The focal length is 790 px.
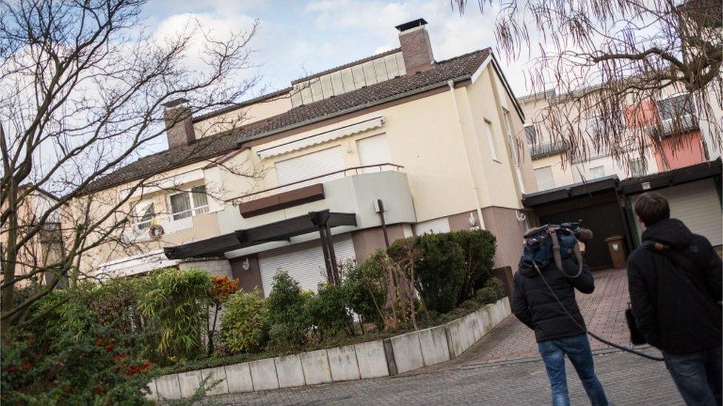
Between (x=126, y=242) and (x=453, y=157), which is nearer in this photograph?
(x=126, y=242)

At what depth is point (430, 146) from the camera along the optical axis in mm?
23359

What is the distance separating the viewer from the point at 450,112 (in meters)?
23.0

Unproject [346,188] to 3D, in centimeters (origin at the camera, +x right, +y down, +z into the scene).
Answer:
(-43, -42, 2219)

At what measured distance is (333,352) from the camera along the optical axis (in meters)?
12.9

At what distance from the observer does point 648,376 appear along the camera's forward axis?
29.8 ft

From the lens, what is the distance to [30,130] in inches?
367

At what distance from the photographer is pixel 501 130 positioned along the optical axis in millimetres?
26781

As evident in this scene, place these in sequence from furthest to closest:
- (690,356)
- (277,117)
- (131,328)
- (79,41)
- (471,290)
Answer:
1. (277,117)
2. (471,290)
3. (131,328)
4. (79,41)
5. (690,356)

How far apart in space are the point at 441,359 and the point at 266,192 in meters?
12.2

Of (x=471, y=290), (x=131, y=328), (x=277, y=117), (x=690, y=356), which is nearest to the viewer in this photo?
(x=690, y=356)

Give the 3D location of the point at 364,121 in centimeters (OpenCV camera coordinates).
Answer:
(8, -248, 2400)

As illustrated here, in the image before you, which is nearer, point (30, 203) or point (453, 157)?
point (30, 203)

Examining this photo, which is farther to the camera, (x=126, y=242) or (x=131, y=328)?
(x=131, y=328)

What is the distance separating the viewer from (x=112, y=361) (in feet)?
22.6

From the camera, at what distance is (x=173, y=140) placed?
1275 inches

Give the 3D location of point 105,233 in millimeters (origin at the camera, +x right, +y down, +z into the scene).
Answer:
(-3136, 372, 9648)

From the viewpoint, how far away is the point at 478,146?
2286 centimetres

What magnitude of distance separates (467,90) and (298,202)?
595 cm

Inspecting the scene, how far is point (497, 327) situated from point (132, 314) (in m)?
7.47

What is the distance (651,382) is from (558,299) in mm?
2927

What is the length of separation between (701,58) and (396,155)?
1621 centimetres

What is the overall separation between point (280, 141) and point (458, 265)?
10780 millimetres
